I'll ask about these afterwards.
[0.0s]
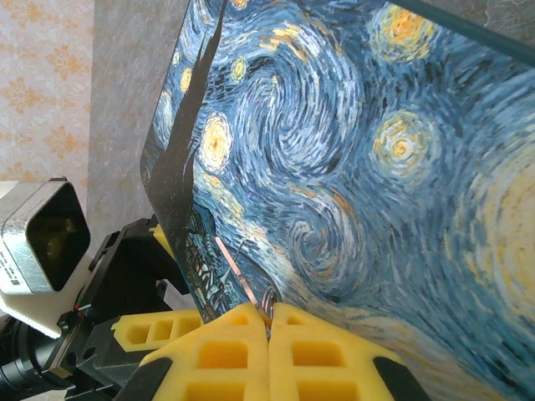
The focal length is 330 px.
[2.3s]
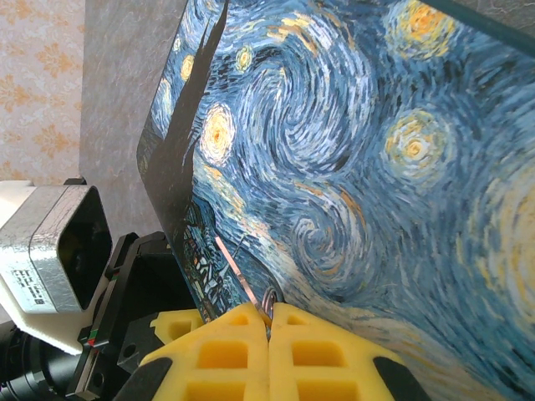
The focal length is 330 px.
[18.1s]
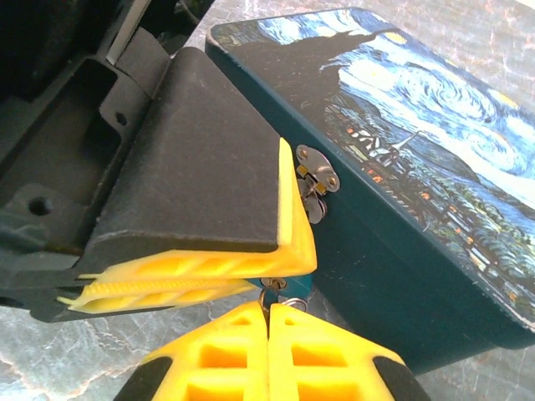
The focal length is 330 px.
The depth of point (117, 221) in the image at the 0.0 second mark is 448 mm.
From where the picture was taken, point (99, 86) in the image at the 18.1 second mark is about 67 mm away.
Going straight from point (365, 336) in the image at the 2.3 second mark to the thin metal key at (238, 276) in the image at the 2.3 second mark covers 50 mm.
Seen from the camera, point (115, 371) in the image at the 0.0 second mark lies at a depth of 136 mm.
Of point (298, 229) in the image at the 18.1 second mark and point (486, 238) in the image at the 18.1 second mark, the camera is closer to point (298, 229) in the image at the 18.1 second mark.
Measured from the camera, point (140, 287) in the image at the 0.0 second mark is 206 mm away.
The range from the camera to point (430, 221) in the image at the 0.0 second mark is 67 mm.
